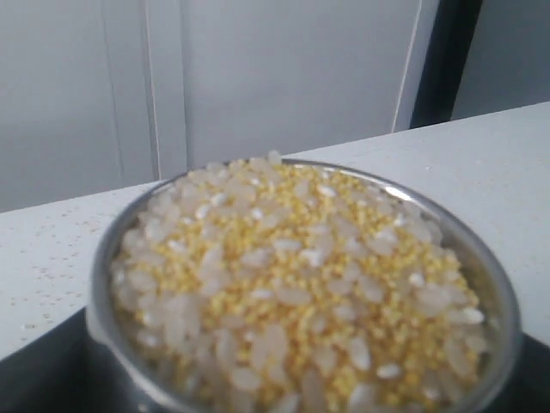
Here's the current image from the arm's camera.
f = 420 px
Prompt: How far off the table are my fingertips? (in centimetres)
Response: 7 centimetres

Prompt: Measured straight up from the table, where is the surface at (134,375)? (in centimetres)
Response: 10 centimetres

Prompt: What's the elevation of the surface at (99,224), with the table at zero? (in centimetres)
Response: 0 centimetres

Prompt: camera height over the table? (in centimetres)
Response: 16 centimetres

